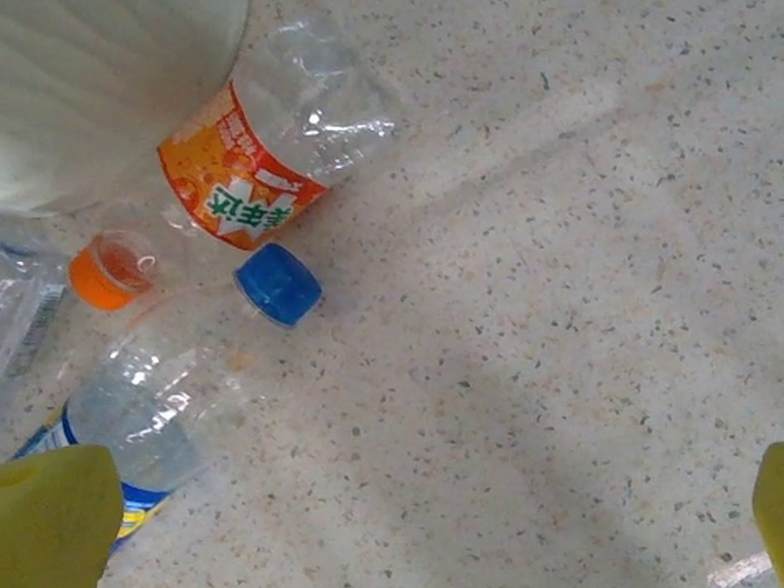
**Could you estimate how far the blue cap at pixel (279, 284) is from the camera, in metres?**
I'd say 0.241 metres.

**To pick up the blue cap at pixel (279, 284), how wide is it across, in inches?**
I'd put it at 1.2 inches.

